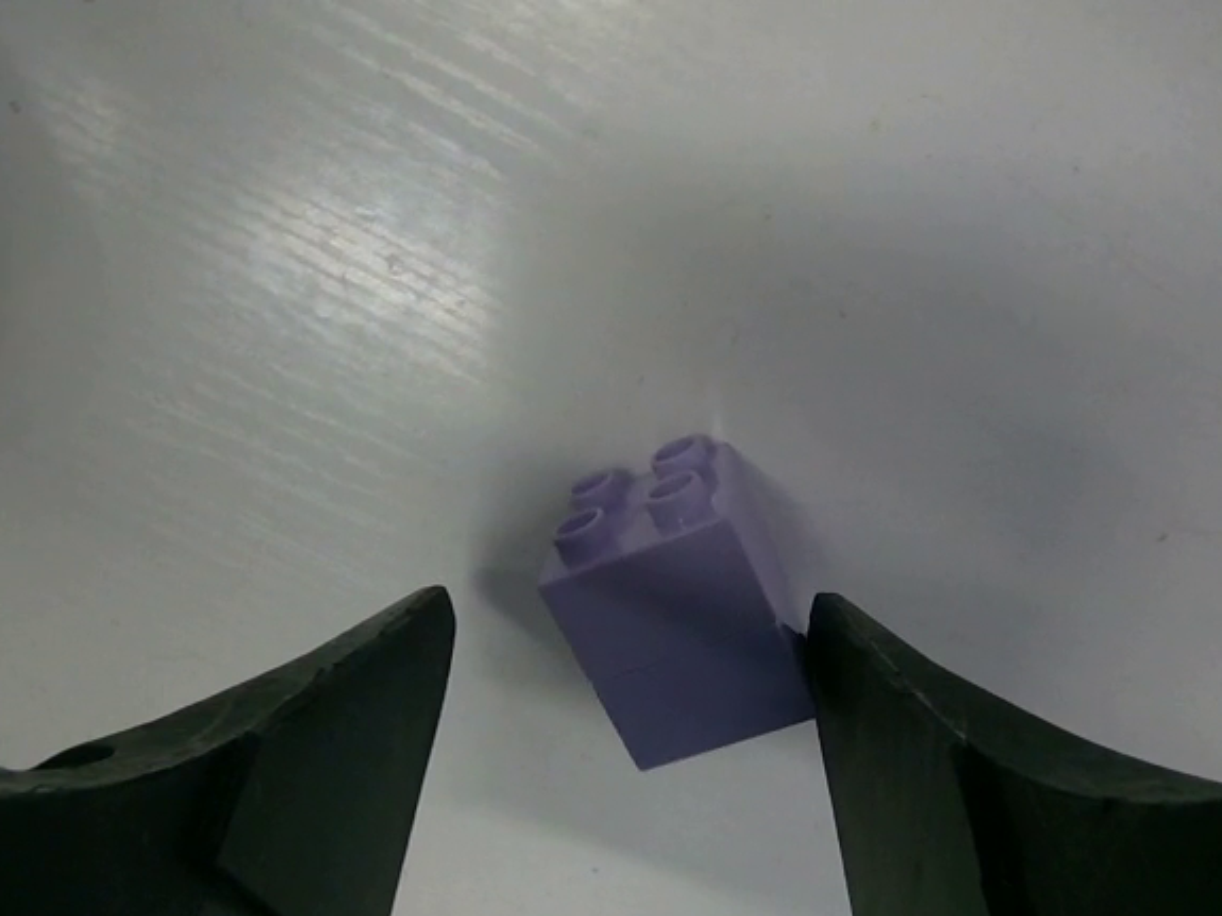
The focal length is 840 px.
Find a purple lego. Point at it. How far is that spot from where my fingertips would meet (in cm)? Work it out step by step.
Where the fingertips would meet: pixel (625, 609), depth ~ 14.9 cm
Purple lego: pixel (666, 594), depth ~ 12.7 cm
Forward = object depth - fingertip depth = 12.7 - 14.9 = -2.2 cm
Right of the fingertips ~ 0.7 cm
Down from the fingertips ~ -0.5 cm
Distance = sqrt(forward**2 + right**2 + down**2) = sqrt((-2.2)**2 + 0.7**2 + (-0.5)**2) = 2.4 cm
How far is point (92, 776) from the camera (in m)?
0.067
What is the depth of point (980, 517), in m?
0.149
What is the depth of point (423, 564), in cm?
15.9
